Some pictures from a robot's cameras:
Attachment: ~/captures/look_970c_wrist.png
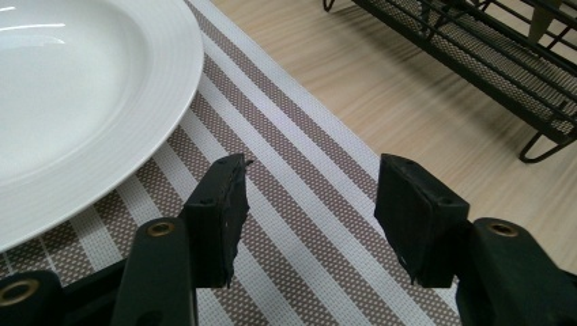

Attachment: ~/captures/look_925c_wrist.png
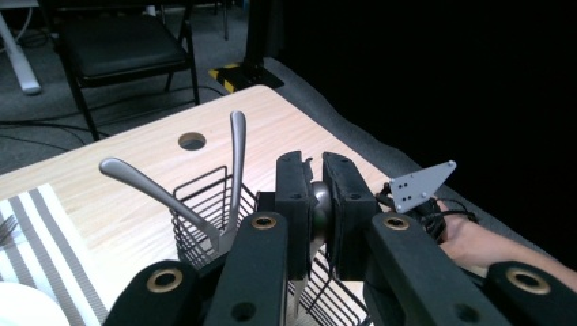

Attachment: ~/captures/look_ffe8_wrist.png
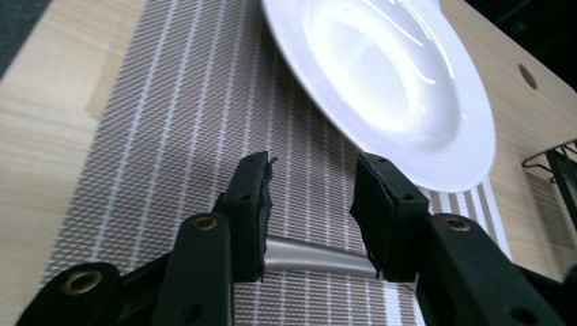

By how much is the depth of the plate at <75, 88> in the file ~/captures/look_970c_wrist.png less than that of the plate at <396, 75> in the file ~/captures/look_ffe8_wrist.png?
78 mm
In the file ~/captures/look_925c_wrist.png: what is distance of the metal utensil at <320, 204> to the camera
92 mm
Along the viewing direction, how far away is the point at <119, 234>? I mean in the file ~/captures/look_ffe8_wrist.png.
109 mm
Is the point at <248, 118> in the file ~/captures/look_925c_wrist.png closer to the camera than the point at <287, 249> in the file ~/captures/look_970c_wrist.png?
nope
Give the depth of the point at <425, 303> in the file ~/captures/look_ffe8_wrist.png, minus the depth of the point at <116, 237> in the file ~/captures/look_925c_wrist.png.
-323 mm
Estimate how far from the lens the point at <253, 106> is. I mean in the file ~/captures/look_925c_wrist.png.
645 mm
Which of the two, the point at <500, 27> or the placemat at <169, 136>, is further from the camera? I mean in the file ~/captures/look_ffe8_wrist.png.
the point at <500, 27>
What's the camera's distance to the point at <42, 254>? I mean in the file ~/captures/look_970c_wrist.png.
124 mm
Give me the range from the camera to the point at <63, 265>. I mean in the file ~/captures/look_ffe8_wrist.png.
98 mm
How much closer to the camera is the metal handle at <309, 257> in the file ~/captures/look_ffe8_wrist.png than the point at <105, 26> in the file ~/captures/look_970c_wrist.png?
40 mm
